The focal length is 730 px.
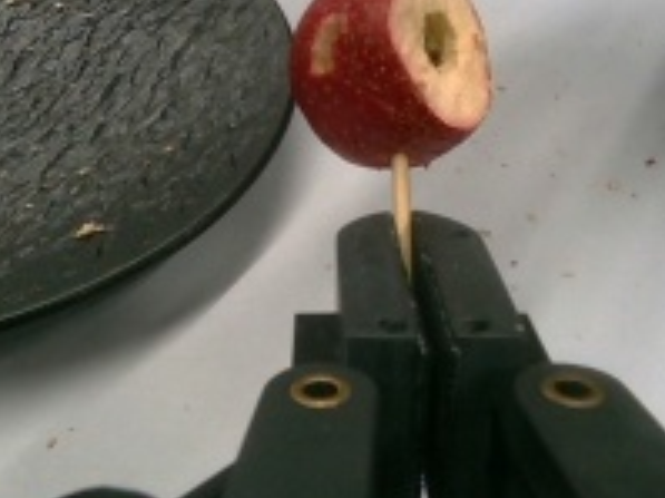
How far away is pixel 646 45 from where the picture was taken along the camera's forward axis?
0.940 ft

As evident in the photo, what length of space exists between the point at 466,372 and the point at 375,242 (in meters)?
0.026

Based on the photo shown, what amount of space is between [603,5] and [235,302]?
0.218 metres

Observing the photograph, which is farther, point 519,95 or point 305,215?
point 519,95

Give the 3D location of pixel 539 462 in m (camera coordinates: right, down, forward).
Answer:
(0.018, 0.019, 0.064)

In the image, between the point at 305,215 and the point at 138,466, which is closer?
the point at 138,466

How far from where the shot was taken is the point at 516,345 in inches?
2.95

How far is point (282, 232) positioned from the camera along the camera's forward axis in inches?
7.96

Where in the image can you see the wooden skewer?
(399, 192)

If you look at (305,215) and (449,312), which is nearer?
(449,312)

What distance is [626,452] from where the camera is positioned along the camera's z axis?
0.202 feet

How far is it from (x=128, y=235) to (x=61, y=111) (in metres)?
0.064

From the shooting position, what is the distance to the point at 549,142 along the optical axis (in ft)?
0.788

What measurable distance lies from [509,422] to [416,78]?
0.039m

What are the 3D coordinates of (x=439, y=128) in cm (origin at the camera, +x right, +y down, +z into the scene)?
(1.3, -1.4, 8.7)

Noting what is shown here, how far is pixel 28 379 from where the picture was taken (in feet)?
0.539

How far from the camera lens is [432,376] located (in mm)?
81

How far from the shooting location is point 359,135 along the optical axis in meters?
0.091
